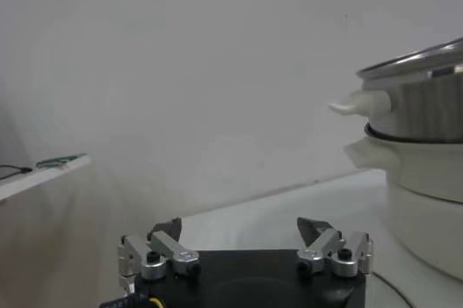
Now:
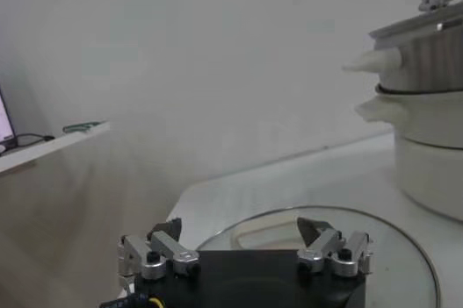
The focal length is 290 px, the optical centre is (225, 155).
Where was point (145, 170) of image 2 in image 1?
[128, 203]
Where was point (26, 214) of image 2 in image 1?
[1, 248]
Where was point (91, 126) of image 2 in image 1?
[68, 161]
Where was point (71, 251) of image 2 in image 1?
[48, 288]
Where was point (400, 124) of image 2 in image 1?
[391, 170]
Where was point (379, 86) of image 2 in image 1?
[369, 127]
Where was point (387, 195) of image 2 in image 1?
[381, 241]
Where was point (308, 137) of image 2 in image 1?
[298, 169]
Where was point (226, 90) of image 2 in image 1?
[212, 121]
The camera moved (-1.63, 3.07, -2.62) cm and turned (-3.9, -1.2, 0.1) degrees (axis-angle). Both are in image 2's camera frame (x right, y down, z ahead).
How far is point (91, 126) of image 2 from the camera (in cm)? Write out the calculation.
Match in image 1: (68, 161)
Lens distortion: small
With the camera's turn undone = (68, 161) rotated by (3.9, 1.2, -0.1) degrees = (76, 142)
Disparity in y = 142 - 126 = 16 px
Pixels from centre = 142 - 155 = -13 px
Depth = (focal length * move down - pixels from centre * move ahead) / disparity = (290 * 3.07 - (-13) * (-2.62)) / 16 = (890.3 - 34.06) / 16 = 856.24 / 16 = 53.5 cm
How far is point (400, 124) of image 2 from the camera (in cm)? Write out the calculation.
Match in image 1: (391, 170)
Lens distortion: small
With the camera's turn undone = (391, 170) rotated by (3.9, 1.2, -0.1) degrees = (399, 150)
Disparity in y = 150 - 124 = 26 px
Pixels from centre = 150 - 155 = -5 px
Depth = (focal length * move down - pixels from centre * move ahead) / disparity = (290 * 3.07 - (-5) * (-2.62)) / 26 = (890.3 - 13.1) / 26 = 877.2 / 26 = 33.7 cm
